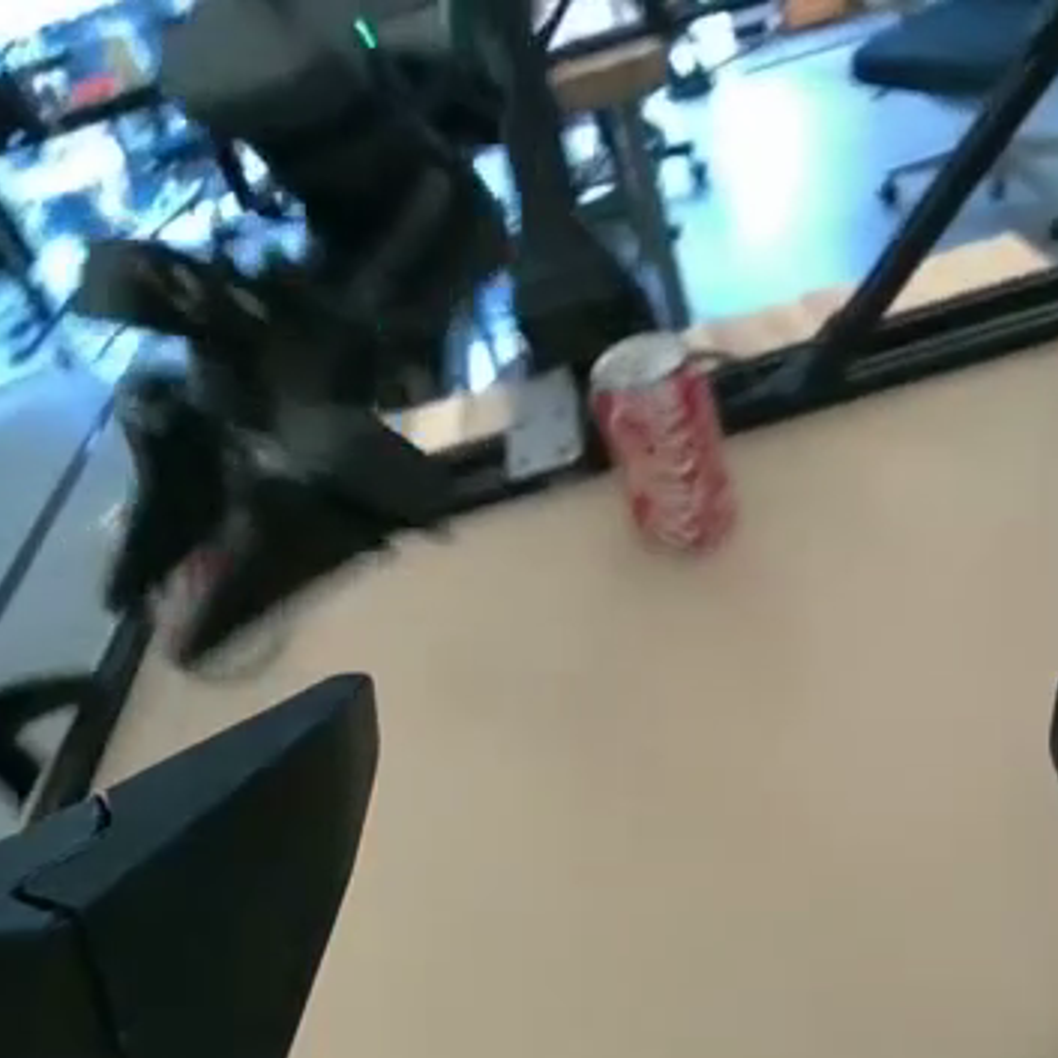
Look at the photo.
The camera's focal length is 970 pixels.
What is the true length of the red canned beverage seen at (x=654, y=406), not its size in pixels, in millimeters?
I'd put the red canned beverage seen at (x=654, y=406) at 137 mm.

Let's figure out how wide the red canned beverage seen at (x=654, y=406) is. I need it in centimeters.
Approximately 6.9 cm.

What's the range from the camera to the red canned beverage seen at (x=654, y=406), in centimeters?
The depth is 55.5 cm.

